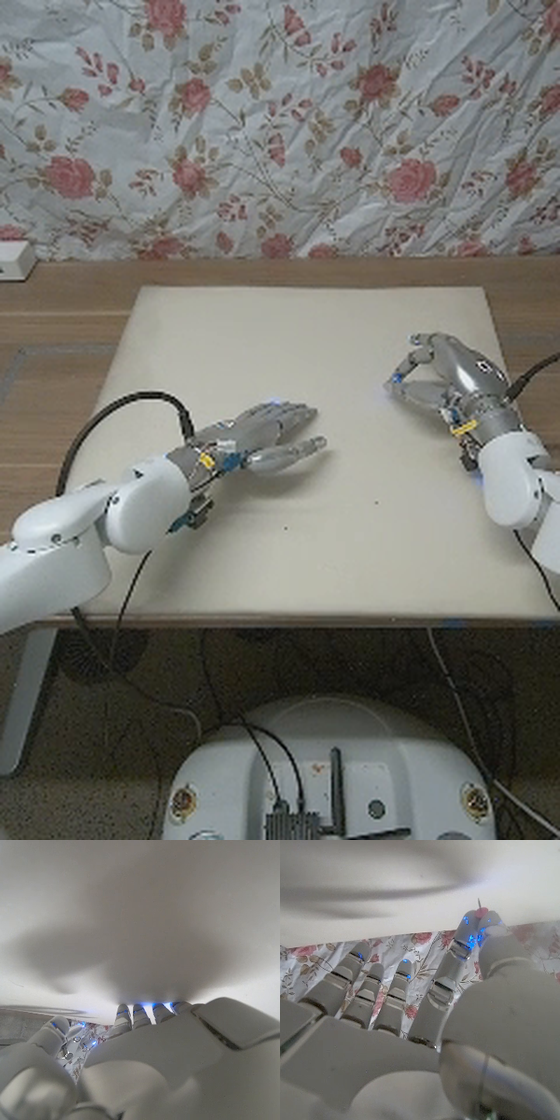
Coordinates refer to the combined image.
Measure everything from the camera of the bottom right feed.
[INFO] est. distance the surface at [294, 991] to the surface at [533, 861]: 20 in
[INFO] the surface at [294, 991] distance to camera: 19 in
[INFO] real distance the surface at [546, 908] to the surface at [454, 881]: 9 in
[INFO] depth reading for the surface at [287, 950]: 18 in
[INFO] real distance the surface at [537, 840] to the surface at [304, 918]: 7 in
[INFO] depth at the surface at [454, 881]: 5 in
